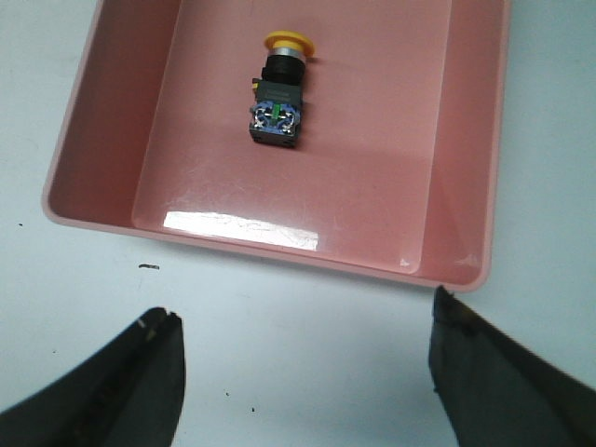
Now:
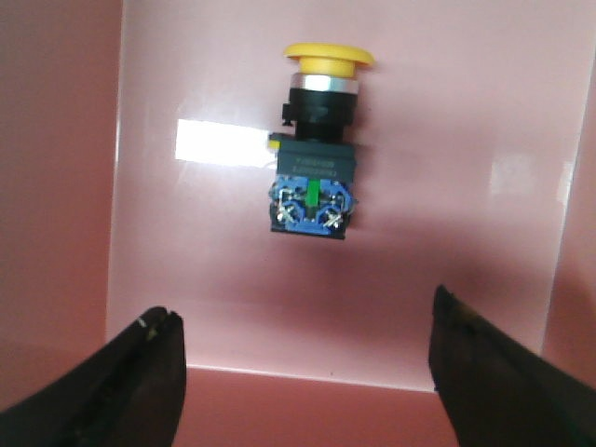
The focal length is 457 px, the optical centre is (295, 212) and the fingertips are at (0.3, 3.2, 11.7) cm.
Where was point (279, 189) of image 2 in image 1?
[256, 108]
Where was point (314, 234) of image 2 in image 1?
[275, 135]
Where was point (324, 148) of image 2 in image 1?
[285, 86]
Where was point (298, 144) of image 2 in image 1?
[269, 83]
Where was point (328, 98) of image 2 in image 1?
[288, 59]
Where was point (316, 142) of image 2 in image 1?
[280, 83]
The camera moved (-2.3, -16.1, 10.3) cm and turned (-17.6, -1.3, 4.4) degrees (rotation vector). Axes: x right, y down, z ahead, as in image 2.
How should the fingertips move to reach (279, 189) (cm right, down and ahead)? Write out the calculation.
Same point in image 1: (256, 108)
Lens distortion: small
Without the rotation = (256, 108) rotated by (17.6, 1.3, -4.4) degrees = (247, -52)
Disparity in y = -52 - 189 = -241 px
Pixels from centre = -52 - 212 = -264 px
Depth = (focal length * move down - pixels from centre * move ahead) / disparity = (457 * (-16.1) - (-264) * 10.3) / (-241) = (-7357.7 - (-2719.2)) / (-241) = -4638.5 / (-241) = 19.2 cm
Right of the camera = (x - centre x) * depth / focal length = (279 - 295) * 19.2 / 457 = -0.7 cm
Down from the camera = (y - centre y) * depth / focal length = (189 - 212) * 19.2 / 457 = -1.0 cm
Offset = (right, down, depth) - fingertips = (-0.7, -1.0, 19.2) - (0.3, 3.2, 11.7) = (-1.0, -4.2, 7.5) cm
Between the fingers? no
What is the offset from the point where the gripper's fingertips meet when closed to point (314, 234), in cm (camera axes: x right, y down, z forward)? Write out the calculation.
Same point in image 1: (275, 135)
Lens distortion: small
Without the rotation = (275, 135) rotated by (17.6, 1.3, -4.4) degrees = (272, -21)
Disparity in y = -21 - 234 = -255 px
Pixels from centre = -21 - 212 = -233 px
Depth = (focal length * move down - pixels from centre * move ahead) / disparity = (457 * (-16.1) - (-233) * 10.3) / (-255) = (-7357.7 - (-2399.9)) / (-255) = -4957.8 / (-255) = 19.4 cm
Right of the camera = (x - centre x) * depth / focal length = (314 - 295) * 19.4 / 457 = 0.8 cm
Down from the camera = (y - centre y) * depth / focal length = (234 - 212) * 19.4 / 457 = 0.9 cm
Offset = (right, down, depth) - fingertips = (0.8, 0.9, 19.4) - (0.3, 3.2, 11.7) = (0.5, -2.3, 7.7) cm
Between the fingers? no
